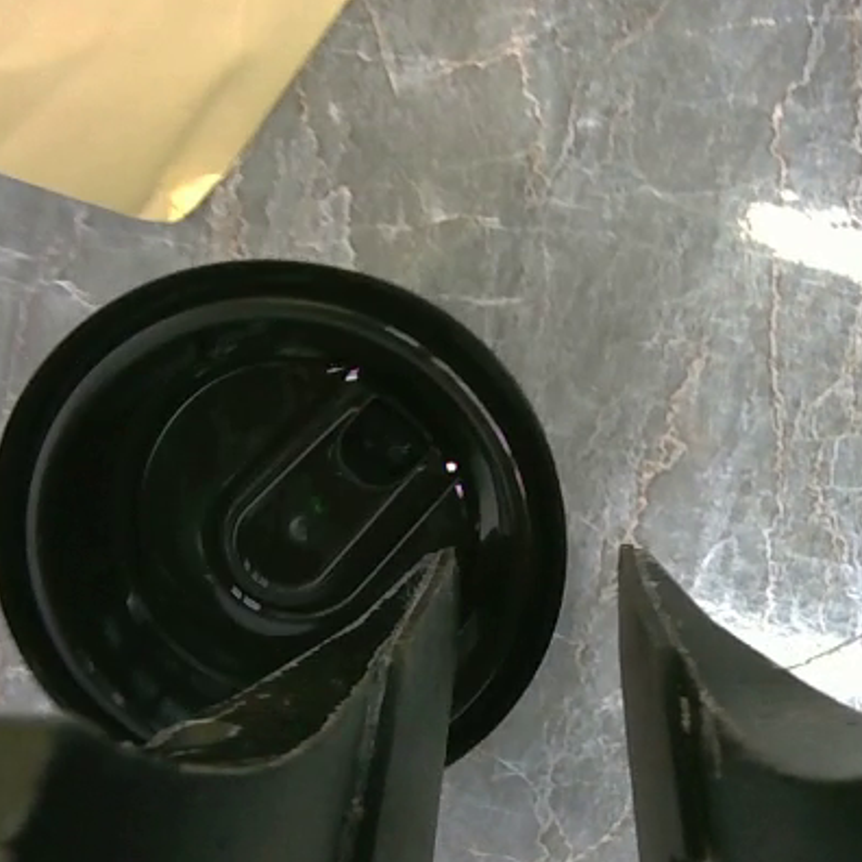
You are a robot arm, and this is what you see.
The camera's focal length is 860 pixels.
Question: How far does the hand have to reach forward to get level with the tan paper bag at (105, 70), in centimeters? Number only.
Answer: 3.1

Question: Side offset from my fingertips to the tan paper bag at (105, 70), in centimeters?
Answer: left 5.7

